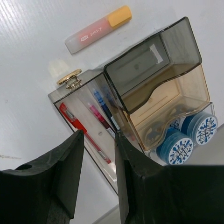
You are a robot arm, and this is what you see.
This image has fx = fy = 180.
### real length of the orange highlighter at [98, 29]? Reply in plain English.
I'd guess 11.7 centimeters.

### Looking at the orange highlighter at [98, 29], how wide is it? Reply in plain English.
Maybe 2.5 centimeters.

### How much distance separates the camera from the orange highlighter at [98, 29]? Reply in plain English.
Close to 27.8 centimeters.

